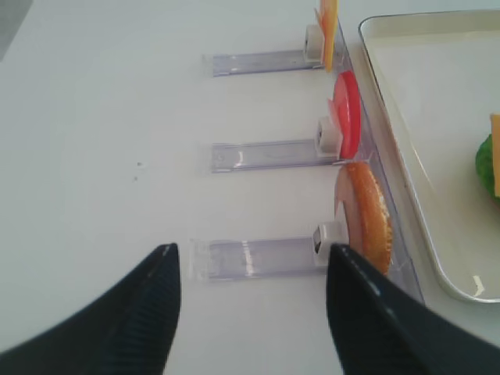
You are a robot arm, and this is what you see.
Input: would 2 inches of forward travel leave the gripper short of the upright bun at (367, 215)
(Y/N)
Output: Y.
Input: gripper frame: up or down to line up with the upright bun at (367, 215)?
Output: down
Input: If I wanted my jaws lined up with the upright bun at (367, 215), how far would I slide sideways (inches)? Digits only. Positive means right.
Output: +2.9
